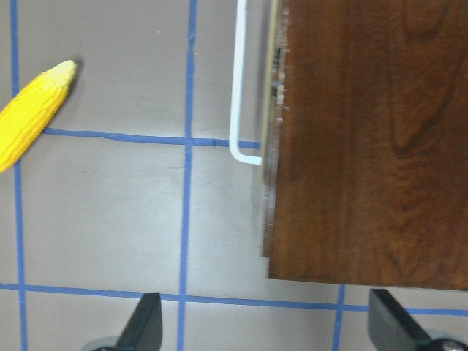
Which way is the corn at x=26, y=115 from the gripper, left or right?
left
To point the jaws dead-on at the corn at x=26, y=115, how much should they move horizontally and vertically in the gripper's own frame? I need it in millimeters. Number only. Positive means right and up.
[-277, 107]
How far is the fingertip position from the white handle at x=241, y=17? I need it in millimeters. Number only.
401
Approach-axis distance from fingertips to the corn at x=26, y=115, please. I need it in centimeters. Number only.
27.9
